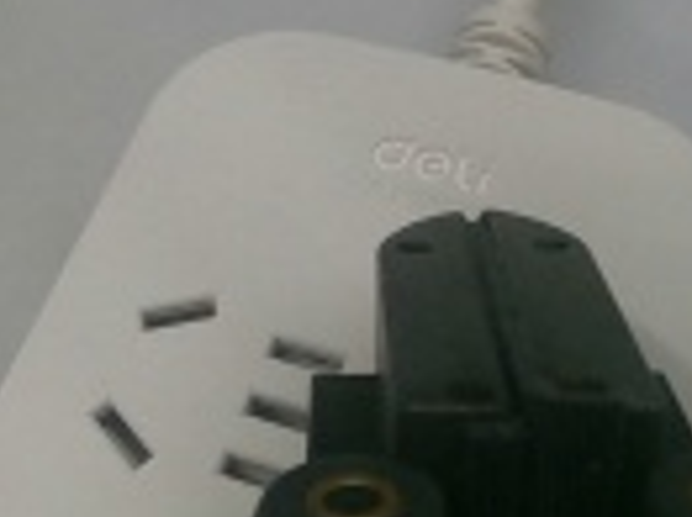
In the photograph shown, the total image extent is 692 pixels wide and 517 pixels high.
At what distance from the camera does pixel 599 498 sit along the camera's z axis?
76mm

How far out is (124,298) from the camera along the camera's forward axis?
12.5 cm

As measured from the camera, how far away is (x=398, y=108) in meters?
0.137

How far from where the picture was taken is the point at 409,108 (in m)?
0.137

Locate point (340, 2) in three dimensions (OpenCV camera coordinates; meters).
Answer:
(-0.001, -0.041, 0.184)

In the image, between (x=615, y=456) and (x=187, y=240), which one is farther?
(x=187, y=240)

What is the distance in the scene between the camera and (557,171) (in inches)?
5.12

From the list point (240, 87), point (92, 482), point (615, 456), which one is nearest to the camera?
point (615, 456)

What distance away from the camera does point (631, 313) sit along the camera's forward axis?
120 mm

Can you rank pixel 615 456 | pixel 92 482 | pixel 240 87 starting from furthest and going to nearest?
pixel 240 87
pixel 92 482
pixel 615 456

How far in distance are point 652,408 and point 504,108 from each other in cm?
6.6

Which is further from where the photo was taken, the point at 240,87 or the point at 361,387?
the point at 240,87

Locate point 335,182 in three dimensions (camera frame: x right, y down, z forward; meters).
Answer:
(-0.001, -0.009, 0.131)

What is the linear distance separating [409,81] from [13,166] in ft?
0.218

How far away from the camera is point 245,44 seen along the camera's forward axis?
14.3 cm

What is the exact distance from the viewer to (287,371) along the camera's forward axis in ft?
0.393

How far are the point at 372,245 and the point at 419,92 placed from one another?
2.2cm

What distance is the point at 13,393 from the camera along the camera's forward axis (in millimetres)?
121

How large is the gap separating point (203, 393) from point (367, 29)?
8.2 centimetres

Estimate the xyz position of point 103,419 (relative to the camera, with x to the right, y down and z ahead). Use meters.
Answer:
(-0.025, 0.017, 0.118)
